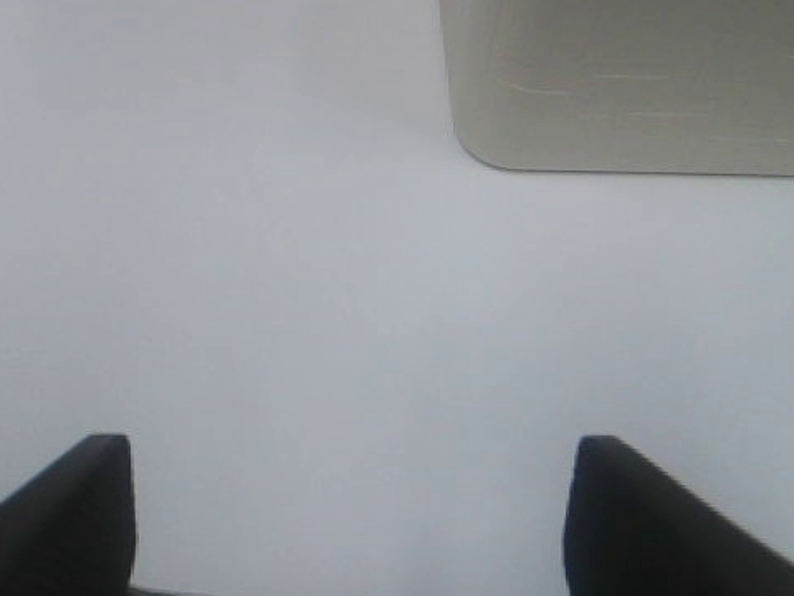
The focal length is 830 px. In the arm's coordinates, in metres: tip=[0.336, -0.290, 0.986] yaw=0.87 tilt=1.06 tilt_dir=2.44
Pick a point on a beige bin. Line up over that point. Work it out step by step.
Beige bin: pixel (649, 60)
Where the gripper would land: below the image
Offset right in the image ≈ 0.142 m
Offset up in the image ≈ 0.265 m
Image right, in the arm's axes = (cos(yaw), sin(yaw)) = (cos(0.87), sin(0.87)) = (0.645, 0.764)
Image up, in the arm's axes = (-sin(yaw), cos(yaw)) = (-0.764, 0.645)
Move = offset right × image right + offset up × image up = 0.142 × (0.645, 0.764) + 0.265 × (-0.764, 0.645) = (-0.111, 0.279) m
Goal = tip + move = (0.336, -0.290) + (-0.111, 0.279) = (0.225, -0.011) m
Distance to move = √((-0.111)² + 0.279²) = 0.300 m
Lined up before the move (within 0.02 m)? 0.300 ≥ 0.02, so no
